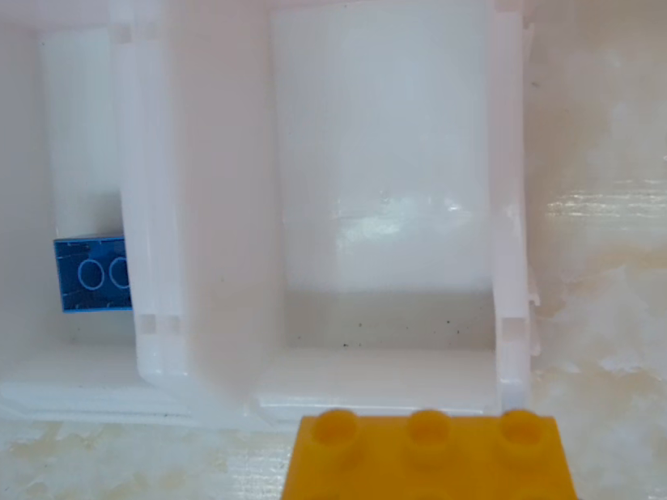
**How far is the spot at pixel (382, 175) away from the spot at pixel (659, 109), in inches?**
The spot at pixel (659, 109) lies at a distance from the spot at pixel (382, 175) of about 4.7 inches.

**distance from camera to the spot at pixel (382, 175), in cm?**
The range from the camera to the spot at pixel (382, 175) is 23.9 centimetres.

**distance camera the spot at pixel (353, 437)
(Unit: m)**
From the lens, the spot at pixel (353, 437) is about 0.084 metres away.

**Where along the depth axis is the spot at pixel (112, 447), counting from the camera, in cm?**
In this image, the depth of the spot at pixel (112, 447) is roughly 31.1 centimetres.

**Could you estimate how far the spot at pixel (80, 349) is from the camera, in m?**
The depth of the spot at pixel (80, 349) is 0.293 metres.

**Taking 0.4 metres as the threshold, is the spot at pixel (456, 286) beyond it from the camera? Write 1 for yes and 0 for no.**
0

